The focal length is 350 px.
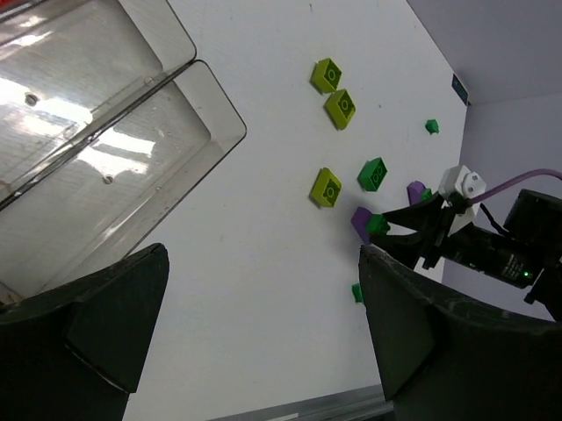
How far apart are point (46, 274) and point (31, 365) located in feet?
0.81

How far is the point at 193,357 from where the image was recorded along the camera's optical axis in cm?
37.0

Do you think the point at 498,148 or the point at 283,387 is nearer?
the point at 283,387

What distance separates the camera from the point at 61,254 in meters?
0.28

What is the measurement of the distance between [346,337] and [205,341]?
0.896 feet

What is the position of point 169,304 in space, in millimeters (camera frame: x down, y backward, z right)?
(92, -347, -106)

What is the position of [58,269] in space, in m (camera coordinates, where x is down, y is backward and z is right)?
(0.046, -0.278, -0.176)

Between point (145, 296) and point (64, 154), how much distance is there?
0.21 metres

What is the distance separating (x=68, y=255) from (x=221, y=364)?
0.21m

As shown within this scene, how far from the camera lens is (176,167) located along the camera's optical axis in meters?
0.34

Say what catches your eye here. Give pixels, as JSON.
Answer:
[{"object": "clear divided container", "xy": [106, 149]}]

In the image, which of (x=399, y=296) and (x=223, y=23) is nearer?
(x=399, y=296)

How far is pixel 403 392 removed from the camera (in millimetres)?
97

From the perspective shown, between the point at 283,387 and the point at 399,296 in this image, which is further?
the point at 283,387

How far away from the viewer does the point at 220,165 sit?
14.86 inches

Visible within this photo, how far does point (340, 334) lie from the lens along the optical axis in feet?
1.80

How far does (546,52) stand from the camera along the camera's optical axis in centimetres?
67.9

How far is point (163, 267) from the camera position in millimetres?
146
